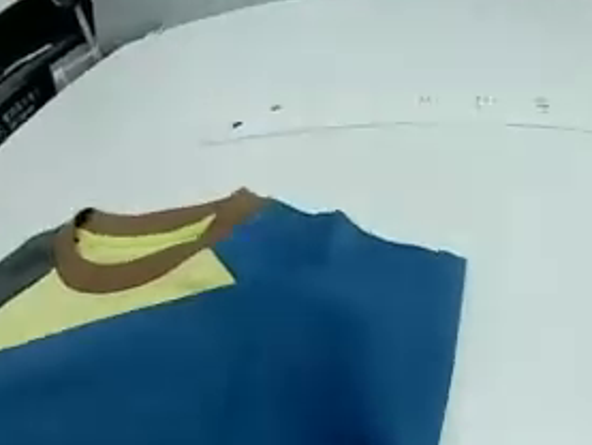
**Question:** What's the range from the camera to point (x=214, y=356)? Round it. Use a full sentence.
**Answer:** As far as I can tell, point (x=214, y=356) is 21 centimetres from the camera.

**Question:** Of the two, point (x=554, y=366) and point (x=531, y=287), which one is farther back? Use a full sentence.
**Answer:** Of point (x=554, y=366) and point (x=531, y=287), the one with the larger depth is point (x=531, y=287).

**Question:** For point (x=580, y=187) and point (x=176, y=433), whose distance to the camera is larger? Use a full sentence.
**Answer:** Between point (x=176, y=433) and point (x=580, y=187), the one that lies farther from the camera is point (x=580, y=187).

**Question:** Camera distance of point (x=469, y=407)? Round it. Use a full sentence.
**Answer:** Point (x=469, y=407) appears at a camera distance of 17 centimetres.

